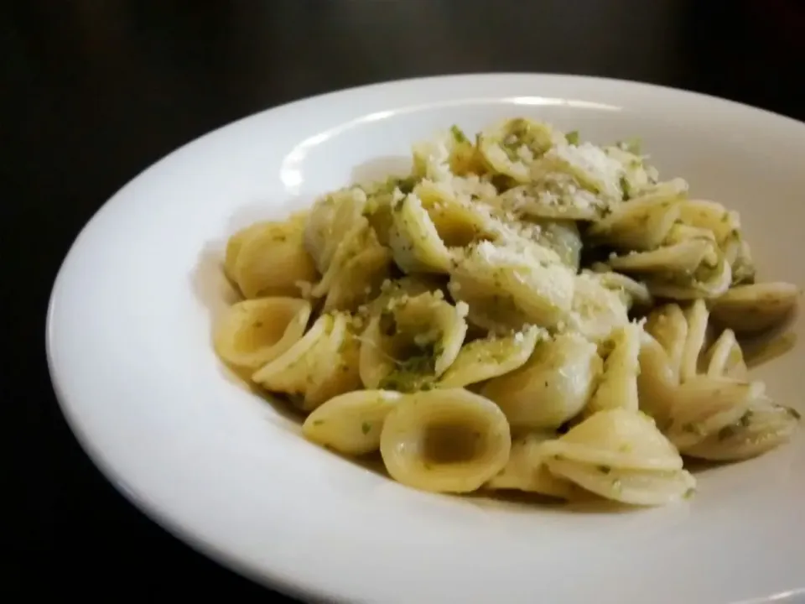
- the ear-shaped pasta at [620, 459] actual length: 3.1 cm.
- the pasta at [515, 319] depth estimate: 30.6 cm.
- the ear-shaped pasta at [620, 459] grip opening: 1.8 cm.
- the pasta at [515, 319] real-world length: 12.7 cm.
